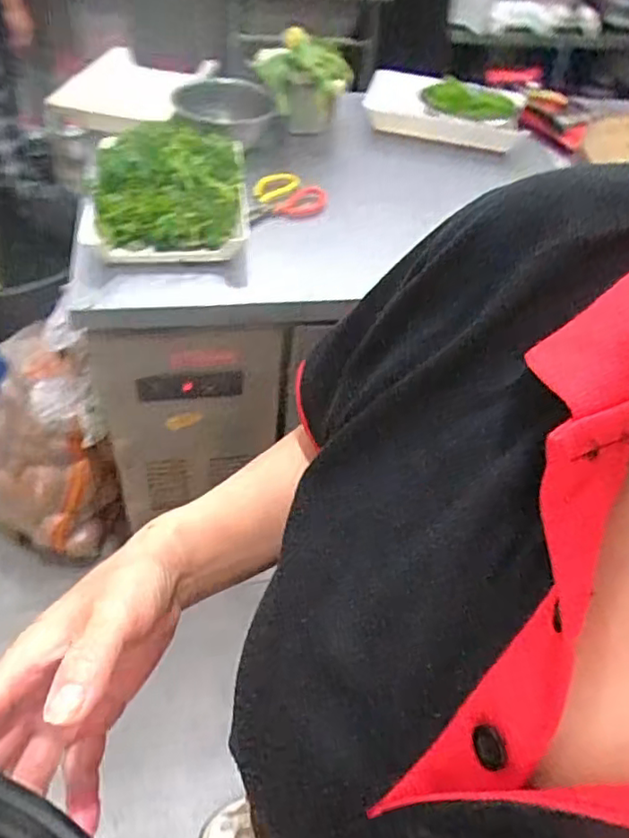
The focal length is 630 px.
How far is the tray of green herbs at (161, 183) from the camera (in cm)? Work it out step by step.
Edges: (91, 191), (246, 191)
True span ≈ 25.4 cm
Span in pixels = 246 - 91 = 155 px
Depth = focal length × true span / span in pixels = 630 × 25.4 / 155 = 103.2 cm
